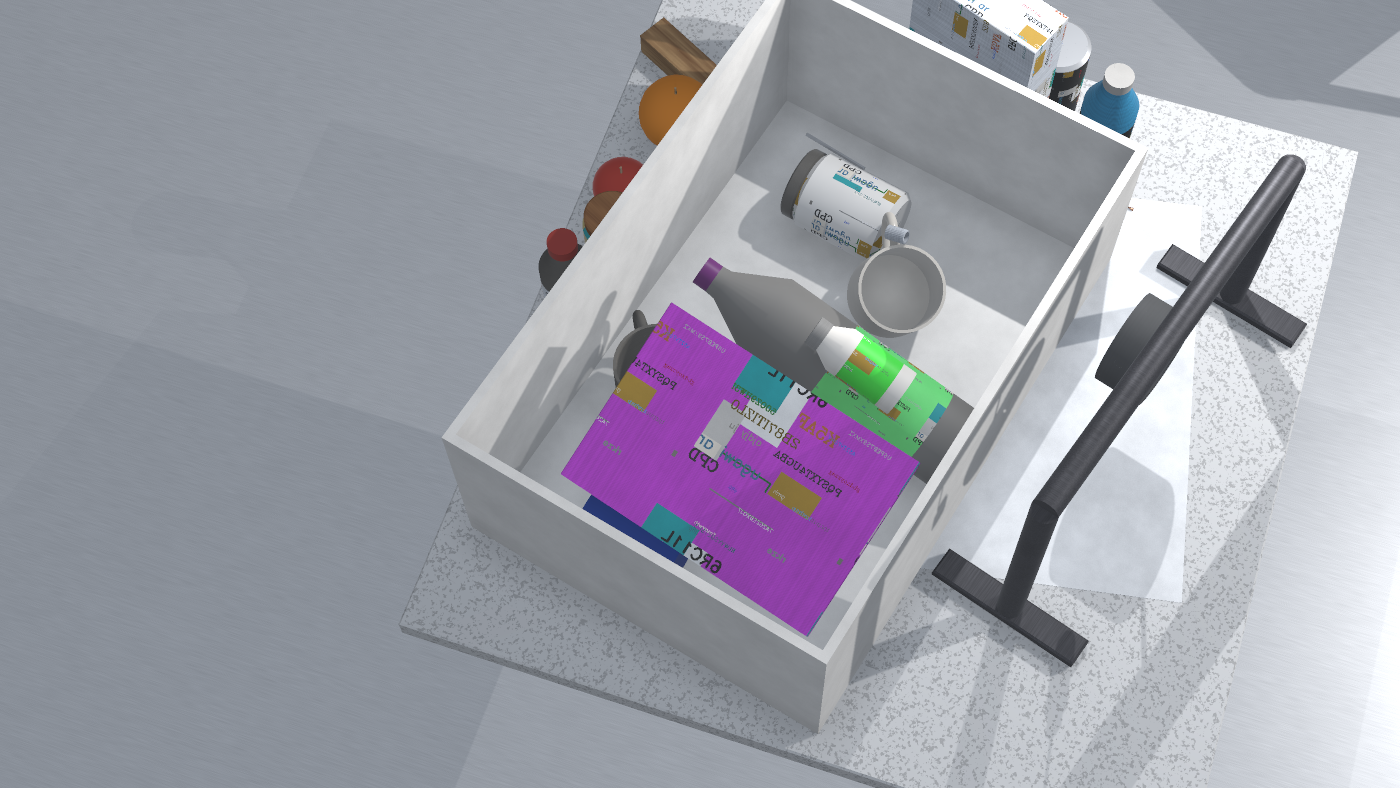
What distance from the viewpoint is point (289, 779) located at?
2534 millimetres

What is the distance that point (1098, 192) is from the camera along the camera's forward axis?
2006 millimetres

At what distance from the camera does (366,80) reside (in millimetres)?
2976

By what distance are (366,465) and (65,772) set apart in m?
0.55

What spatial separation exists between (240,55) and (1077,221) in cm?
145.6

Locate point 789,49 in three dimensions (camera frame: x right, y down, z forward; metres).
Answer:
(0.094, -0.362, 2.112)

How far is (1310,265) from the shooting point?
2.11 m

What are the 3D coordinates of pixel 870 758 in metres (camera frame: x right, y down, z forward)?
(0.160, 0.343, 1.894)

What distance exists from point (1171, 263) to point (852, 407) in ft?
1.34

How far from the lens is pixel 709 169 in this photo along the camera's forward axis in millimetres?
2077

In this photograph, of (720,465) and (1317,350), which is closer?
(720,465)

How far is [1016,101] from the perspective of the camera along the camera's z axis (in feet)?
6.42

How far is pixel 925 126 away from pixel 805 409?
1.286 feet

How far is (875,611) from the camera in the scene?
1.82 meters

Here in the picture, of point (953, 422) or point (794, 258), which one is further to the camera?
point (794, 258)

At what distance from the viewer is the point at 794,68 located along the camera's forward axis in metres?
2.14
